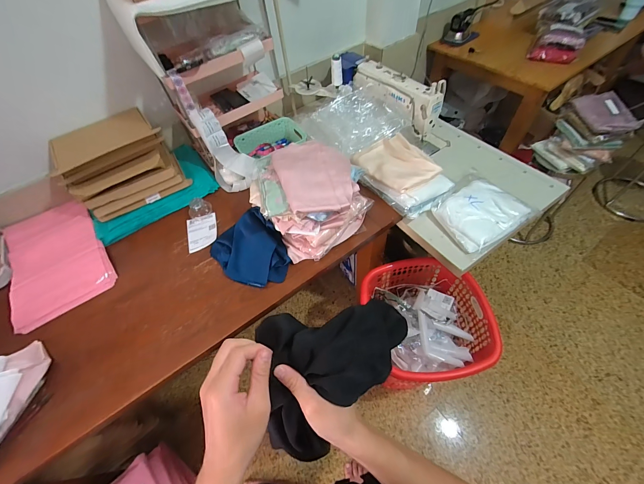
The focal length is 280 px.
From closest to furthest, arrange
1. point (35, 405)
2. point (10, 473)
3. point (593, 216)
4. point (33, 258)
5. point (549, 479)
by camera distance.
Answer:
point (10, 473), point (35, 405), point (33, 258), point (549, 479), point (593, 216)

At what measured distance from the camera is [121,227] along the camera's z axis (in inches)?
39.13

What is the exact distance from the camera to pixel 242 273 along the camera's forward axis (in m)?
0.860

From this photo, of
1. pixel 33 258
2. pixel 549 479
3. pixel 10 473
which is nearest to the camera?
pixel 10 473

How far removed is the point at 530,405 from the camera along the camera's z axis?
1278 mm

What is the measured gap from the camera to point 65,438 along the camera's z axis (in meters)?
0.662

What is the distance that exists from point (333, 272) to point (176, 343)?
1.109 meters

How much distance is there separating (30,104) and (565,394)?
254.9 centimetres

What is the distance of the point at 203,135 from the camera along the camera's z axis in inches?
40.18

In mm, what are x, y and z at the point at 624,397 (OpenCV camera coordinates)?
(1366, 702, 1281)

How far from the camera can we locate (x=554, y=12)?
5.143ft

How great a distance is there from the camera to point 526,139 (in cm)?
197.8

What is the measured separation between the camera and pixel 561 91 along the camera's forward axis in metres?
1.883

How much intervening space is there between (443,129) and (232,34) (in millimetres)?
918

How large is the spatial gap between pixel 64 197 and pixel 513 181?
5.649 ft

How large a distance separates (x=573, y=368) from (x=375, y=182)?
1.347 m

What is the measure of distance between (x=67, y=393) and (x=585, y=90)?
3086 millimetres

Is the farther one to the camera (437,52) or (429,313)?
(437,52)

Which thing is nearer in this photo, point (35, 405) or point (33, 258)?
point (35, 405)

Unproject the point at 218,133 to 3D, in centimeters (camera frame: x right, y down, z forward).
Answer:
(-38.4, -40.3, 105.3)

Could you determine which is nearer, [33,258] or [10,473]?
[10,473]

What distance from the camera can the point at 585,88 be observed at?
76.37 inches

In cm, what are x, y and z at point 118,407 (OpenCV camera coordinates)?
(-49.8, 40.6, 69.5)
